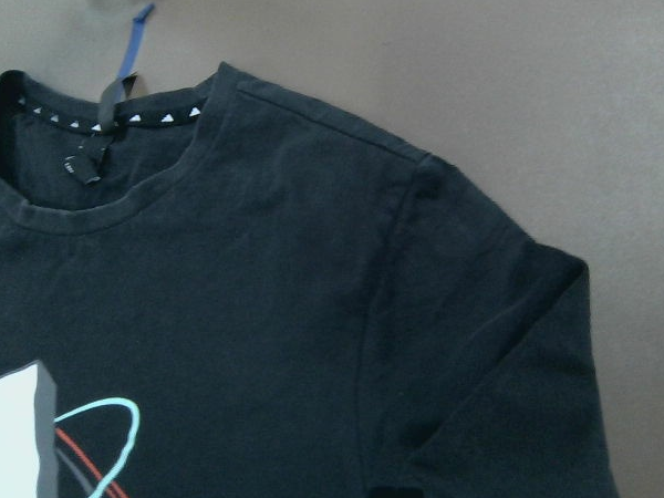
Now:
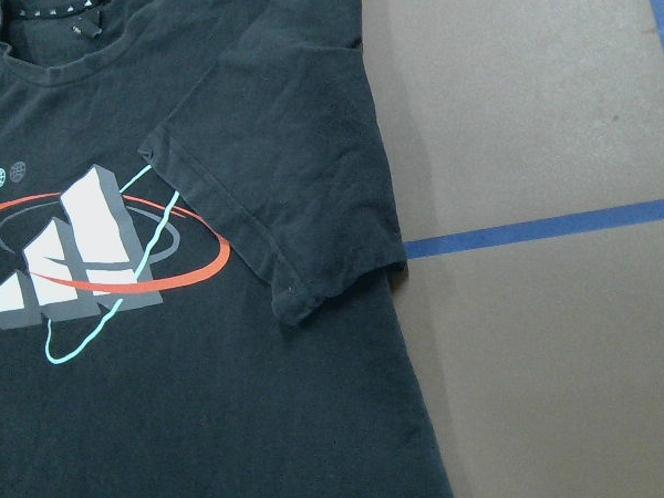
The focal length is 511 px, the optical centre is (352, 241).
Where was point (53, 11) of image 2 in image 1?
[55, 117]
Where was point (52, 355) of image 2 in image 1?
out of view
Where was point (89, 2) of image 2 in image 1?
[98, 127]
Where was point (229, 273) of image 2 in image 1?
out of view
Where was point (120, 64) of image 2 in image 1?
[107, 236]
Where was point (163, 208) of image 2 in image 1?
[99, 476]
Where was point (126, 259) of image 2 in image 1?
out of view
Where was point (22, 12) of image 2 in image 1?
[22, 99]
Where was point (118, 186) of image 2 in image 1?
[57, 410]
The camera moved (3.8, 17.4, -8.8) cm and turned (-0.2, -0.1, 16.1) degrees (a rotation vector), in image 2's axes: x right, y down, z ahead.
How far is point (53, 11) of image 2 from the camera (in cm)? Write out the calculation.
Match in image 1: (55, 117)
Lens distortion: small
With the camera's turn undone = (55, 117) rotated by (0.2, 0.1, -16.1) degrees = (33, 202)
Shift in y = 202 - 11 = 191 px
Pixels from centre = 202 - 241 = -39 px
Depth = (focal length · move down - pixels from centre · move ahead) / shift = (511 · 17.4 - (-39) · (-8.8)) / 191 = (8891.4 - 343.2) / 191 = 8548.2 / 191 = 44.8 cm
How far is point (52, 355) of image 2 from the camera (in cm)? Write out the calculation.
Match in image 1: out of view, so can't triangulate
Depth ≈ 35.5 cm
